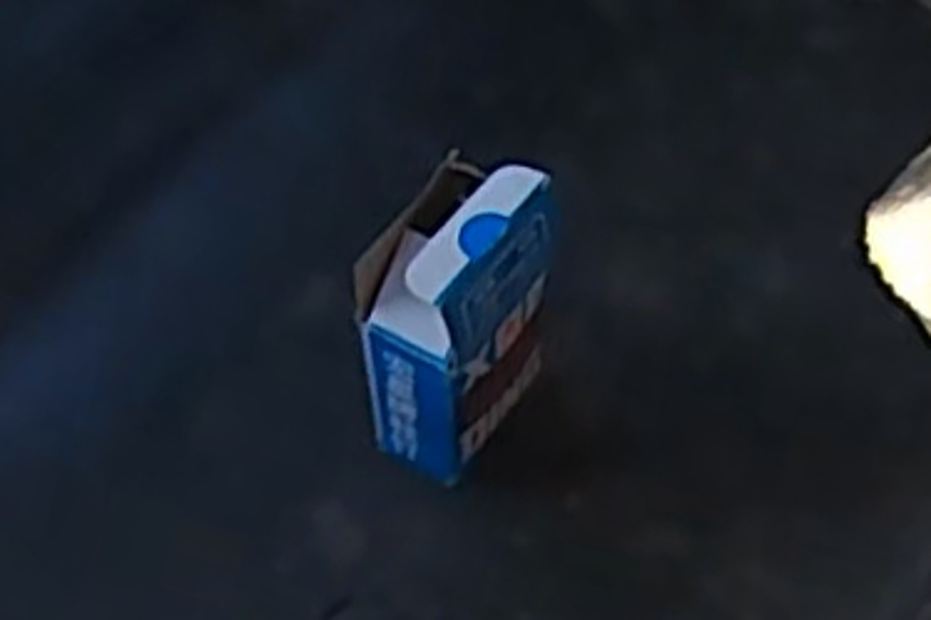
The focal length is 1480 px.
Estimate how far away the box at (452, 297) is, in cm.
63.7
